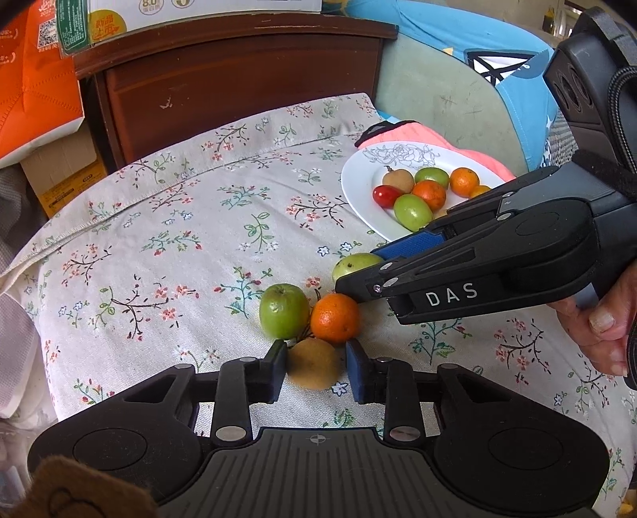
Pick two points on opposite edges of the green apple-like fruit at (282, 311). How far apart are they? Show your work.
Actual span ≈ 2.8 cm
Endpoints: (259, 309), (310, 314)
Span in pixels = √((310 − 259)² + (314 − 309)²) = 51 px
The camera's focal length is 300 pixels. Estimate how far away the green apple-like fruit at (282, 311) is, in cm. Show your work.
Distance from the camera = focal length × actual span ÷ span in pixels = 300 × 2.8 ÷ 51 = 16.5 cm
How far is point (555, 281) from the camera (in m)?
0.073
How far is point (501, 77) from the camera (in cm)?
29.7
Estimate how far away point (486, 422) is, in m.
0.057
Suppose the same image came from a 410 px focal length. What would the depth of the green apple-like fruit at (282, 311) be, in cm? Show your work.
Distance from the camera = focal length × actual span ÷ span in pixels = 410 × 2.8 ÷ 51 = 22.5 cm
